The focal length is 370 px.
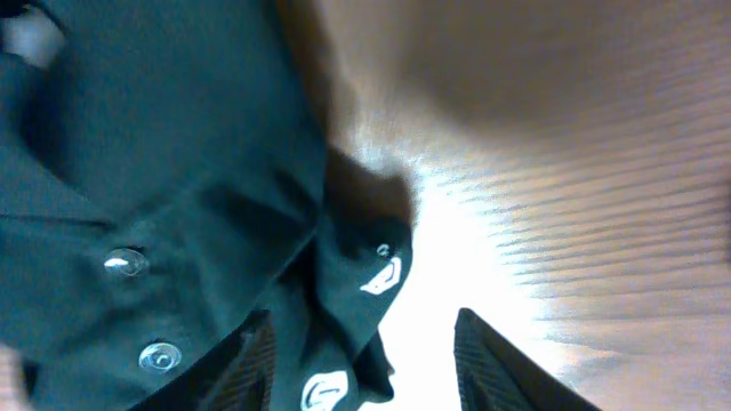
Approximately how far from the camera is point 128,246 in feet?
0.437

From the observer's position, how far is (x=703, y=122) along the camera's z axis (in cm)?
13.4

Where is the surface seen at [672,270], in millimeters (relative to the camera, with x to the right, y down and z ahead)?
(127, 27, 150)

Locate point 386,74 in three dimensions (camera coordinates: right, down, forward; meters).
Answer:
(0.010, -0.053, 0.152)

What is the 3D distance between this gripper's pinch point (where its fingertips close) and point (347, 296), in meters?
0.050

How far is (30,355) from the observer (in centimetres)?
14.5

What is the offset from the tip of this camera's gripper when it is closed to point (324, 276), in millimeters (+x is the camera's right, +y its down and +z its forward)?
(-14, -7, 48)

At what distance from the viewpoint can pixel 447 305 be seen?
17.4cm

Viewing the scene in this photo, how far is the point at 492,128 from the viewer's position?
0.149 m

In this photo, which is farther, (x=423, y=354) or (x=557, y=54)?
(x=423, y=354)

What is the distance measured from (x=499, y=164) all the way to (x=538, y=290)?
0.195 feet

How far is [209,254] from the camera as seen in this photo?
0.436 feet

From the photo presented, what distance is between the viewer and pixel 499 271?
0.538ft

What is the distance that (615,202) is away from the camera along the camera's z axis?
5.80 inches

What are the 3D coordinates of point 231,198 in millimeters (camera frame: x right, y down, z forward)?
(-48, -2, 136)

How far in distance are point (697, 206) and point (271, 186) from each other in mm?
164

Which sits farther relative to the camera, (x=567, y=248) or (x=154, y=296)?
(x=567, y=248)

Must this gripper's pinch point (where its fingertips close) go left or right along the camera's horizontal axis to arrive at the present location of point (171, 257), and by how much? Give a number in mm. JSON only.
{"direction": "left", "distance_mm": 68}

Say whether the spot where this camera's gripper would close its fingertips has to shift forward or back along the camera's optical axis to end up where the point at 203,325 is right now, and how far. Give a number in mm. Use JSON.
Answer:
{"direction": "forward", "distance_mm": 39}

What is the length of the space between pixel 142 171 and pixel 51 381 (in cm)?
9.4

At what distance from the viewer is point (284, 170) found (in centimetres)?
14.2

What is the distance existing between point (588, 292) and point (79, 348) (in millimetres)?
207

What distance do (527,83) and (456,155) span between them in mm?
38

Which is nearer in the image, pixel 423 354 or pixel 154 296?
pixel 154 296

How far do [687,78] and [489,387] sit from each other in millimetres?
137
